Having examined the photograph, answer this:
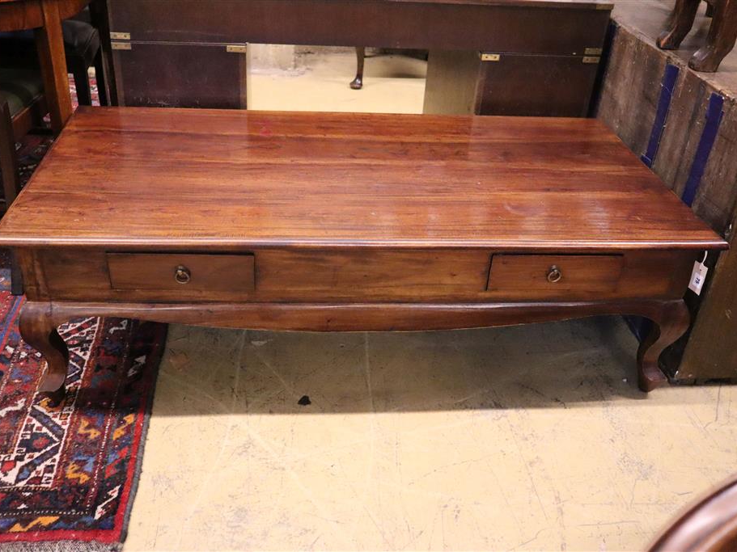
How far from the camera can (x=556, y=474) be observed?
5.11ft

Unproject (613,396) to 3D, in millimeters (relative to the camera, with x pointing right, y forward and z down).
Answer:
(591, 1786, 291)

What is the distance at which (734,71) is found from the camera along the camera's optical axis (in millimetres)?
1765

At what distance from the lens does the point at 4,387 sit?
1676 millimetres

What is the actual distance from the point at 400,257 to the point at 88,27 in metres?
1.53

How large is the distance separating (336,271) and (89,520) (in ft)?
2.16

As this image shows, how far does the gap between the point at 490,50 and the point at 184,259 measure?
45.4 inches

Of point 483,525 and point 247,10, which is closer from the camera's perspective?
point 483,525

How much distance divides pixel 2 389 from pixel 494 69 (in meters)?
1.54

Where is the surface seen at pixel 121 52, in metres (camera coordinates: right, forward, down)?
(-0.67, 2.01, -0.61)

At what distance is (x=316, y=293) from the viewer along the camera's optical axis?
59.3 inches

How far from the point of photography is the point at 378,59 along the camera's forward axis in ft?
13.5

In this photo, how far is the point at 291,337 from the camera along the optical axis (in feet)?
6.29

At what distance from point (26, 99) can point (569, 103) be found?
1535mm

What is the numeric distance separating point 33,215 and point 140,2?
31.7 inches

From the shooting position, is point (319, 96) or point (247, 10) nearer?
point (247, 10)

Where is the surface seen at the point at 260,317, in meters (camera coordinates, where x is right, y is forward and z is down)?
(-0.22, 1.52, 0.08)

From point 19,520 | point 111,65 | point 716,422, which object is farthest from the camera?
point 111,65

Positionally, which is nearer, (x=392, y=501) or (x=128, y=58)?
(x=392, y=501)

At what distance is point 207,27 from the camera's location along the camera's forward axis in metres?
2.00

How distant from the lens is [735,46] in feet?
6.53

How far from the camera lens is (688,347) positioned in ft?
5.78

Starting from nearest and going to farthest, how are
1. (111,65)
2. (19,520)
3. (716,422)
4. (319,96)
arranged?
(19,520) → (716,422) → (111,65) → (319,96)
